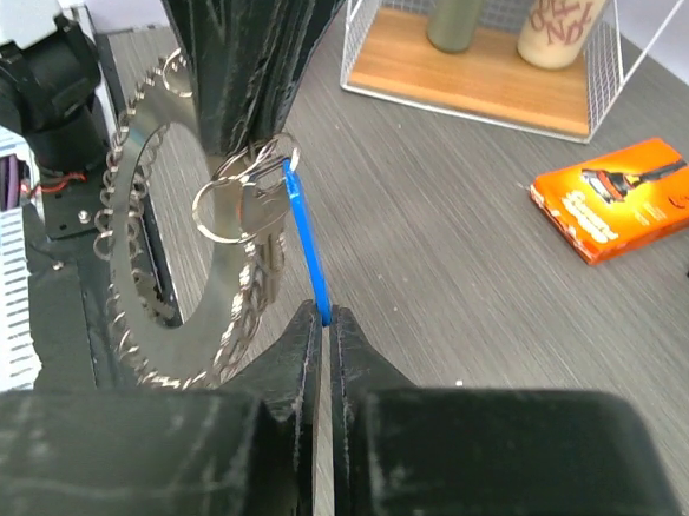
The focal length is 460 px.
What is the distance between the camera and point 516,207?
1.567 ft

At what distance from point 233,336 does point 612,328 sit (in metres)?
0.374

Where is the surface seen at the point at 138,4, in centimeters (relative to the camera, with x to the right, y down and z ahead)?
(-29.7, -36.6, 65.4)

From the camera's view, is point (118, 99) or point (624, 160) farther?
point (118, 99)

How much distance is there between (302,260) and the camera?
42.2cm

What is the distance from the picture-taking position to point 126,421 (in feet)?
0.107

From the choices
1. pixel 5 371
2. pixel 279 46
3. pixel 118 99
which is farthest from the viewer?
pixel 118 99

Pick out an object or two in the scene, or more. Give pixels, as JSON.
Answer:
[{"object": "keyring", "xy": [126, 213]}]

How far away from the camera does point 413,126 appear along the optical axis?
53.7 cm

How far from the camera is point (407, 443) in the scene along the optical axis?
1.43 inches

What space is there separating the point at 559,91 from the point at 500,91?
0.250 feet

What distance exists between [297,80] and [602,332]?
37.8 centimetres

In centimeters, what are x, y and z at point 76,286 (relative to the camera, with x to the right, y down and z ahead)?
(-22.8, 2.5, 38.5)

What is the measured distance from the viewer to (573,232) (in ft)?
1.428

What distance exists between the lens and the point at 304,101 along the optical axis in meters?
0.548

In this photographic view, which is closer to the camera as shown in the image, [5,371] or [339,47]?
[5,371]

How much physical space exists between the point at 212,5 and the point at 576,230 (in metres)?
0.406

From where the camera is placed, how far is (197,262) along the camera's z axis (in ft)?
1.353
